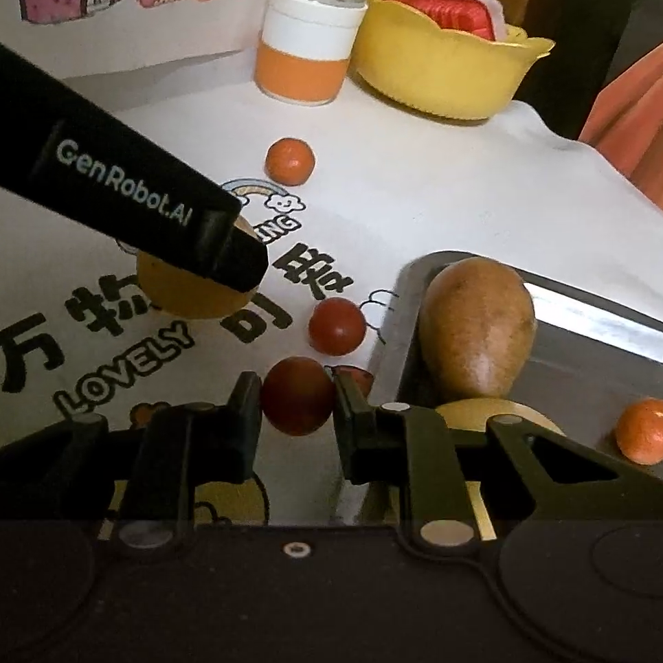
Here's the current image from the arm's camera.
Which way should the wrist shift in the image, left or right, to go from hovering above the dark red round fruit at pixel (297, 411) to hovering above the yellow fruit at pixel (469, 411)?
Right
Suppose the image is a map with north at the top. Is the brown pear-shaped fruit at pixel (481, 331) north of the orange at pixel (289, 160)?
No
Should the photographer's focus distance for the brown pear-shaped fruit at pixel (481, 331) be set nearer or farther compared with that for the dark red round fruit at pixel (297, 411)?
Farther
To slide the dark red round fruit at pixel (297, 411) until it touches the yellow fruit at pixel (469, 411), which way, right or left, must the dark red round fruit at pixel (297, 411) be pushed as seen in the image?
Right
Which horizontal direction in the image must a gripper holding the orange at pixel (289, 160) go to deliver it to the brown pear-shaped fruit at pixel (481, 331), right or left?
Right
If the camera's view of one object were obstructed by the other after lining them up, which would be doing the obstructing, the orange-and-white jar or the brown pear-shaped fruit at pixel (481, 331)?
The brown pear-shaped fruit
